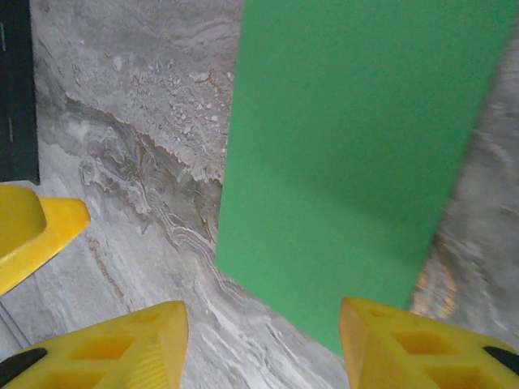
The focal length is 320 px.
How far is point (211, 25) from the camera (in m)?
0.156
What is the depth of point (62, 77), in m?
0.265
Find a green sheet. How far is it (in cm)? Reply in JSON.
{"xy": [359, 93], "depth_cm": 11.6}
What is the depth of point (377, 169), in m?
0.116
